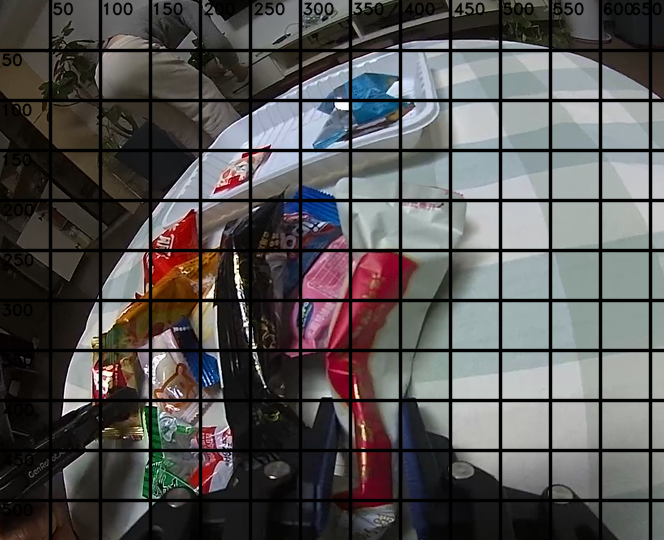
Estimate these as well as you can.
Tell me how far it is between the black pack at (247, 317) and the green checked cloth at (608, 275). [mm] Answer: 159
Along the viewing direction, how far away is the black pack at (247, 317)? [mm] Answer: 141
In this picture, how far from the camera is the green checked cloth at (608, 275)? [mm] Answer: 104
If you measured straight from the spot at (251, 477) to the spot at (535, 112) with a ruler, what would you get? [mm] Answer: 267
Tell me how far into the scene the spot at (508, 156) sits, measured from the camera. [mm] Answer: 175
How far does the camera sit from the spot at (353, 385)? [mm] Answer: 103
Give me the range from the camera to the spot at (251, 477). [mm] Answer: 69
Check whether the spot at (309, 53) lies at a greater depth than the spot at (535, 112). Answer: Yep.
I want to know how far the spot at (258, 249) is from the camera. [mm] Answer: 164
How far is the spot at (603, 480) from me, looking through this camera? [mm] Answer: 63
